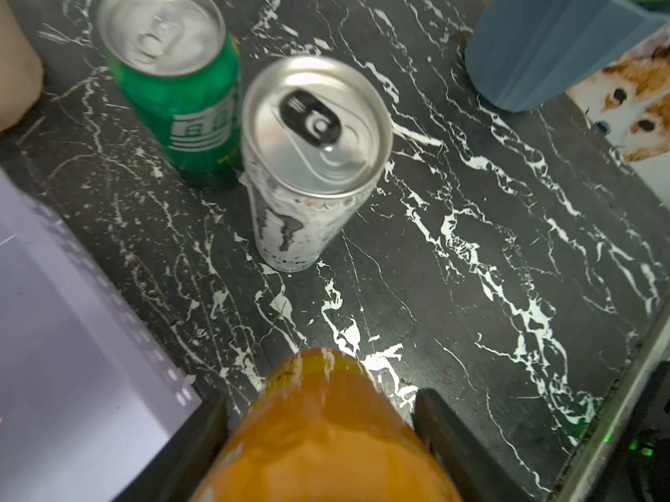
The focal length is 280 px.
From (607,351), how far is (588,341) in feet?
0.07

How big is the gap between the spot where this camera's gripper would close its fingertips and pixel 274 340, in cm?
12.8

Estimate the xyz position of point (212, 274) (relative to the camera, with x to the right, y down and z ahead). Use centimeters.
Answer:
(-9.5, 1.7, 21.4)

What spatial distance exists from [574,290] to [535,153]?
142mm

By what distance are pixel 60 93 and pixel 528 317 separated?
441 millimetres

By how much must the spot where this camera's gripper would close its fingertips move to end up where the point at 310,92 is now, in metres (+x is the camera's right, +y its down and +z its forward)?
(-0.006, -0.103, 0.006)

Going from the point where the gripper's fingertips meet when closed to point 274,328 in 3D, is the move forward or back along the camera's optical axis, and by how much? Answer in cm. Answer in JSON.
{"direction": "forward", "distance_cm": 12.1}

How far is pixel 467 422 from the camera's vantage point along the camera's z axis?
0.781ft

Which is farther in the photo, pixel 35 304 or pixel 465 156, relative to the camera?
pixel 465 156

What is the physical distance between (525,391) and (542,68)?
11.21 inches

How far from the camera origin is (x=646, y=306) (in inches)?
12.07

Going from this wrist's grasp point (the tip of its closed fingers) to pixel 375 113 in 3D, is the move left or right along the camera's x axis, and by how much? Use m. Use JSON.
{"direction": "right", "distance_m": 0.018}

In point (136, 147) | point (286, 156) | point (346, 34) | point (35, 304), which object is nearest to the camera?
point (286, 156)

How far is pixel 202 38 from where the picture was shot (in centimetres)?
12.8

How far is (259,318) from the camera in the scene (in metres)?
0.22

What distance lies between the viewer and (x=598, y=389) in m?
0.27

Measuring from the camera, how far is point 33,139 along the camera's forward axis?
202mm

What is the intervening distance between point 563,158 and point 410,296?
247 mm

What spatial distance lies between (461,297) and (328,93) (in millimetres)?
218

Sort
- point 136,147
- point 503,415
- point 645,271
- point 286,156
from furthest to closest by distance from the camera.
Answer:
point 645,271, point 503,415, point 136,147, point 286,156

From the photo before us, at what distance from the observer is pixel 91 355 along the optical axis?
0.610 ft

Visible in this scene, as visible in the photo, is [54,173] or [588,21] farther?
[588,21]

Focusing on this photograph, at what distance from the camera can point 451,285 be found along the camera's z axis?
0.854 ft

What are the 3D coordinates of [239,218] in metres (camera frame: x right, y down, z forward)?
(-0.079, -0.025, 0.228)

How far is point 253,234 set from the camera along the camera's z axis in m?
0.23

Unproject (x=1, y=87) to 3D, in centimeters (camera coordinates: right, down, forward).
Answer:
(-21.6, -9.9, 17.1)

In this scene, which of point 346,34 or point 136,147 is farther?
point 346,34
